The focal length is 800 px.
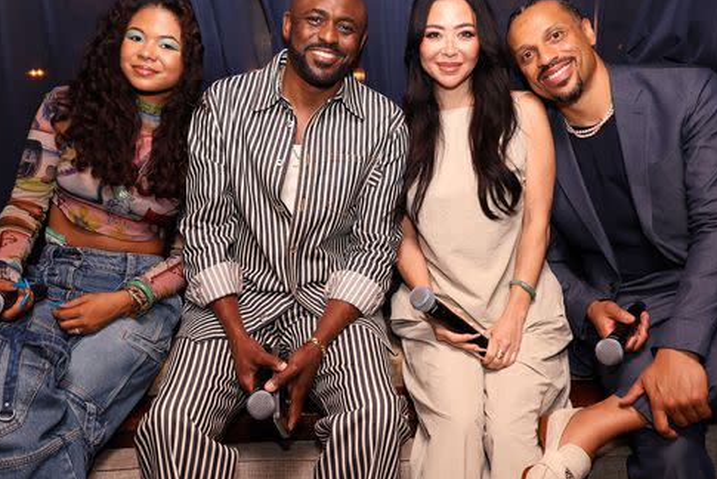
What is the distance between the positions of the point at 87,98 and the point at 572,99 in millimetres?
1216

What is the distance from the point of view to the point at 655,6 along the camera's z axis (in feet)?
7.08

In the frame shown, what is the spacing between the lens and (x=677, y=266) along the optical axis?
1981 mm

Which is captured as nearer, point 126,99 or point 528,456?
point 528,456

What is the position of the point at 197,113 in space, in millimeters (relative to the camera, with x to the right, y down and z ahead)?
(-399, -314, 1994)

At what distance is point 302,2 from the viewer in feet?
6.25

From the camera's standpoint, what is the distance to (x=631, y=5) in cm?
217

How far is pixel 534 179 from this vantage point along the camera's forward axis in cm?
195

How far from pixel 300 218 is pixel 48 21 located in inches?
36.0

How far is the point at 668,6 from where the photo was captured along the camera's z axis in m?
2.12

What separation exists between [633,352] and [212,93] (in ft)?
3.93

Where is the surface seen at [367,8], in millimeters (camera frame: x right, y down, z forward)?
(25, -627, 2159)

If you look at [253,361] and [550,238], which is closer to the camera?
[253,361]

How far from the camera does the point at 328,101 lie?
1960 mm

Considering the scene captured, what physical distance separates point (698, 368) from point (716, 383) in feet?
0.16

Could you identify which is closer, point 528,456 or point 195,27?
point 528,456

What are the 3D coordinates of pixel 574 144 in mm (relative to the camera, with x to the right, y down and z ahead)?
(558, -247, 2036)

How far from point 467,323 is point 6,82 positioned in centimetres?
143

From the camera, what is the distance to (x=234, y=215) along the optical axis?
201 centimetres

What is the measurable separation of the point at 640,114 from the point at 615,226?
30 centimetres

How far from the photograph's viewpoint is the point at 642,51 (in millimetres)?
2160
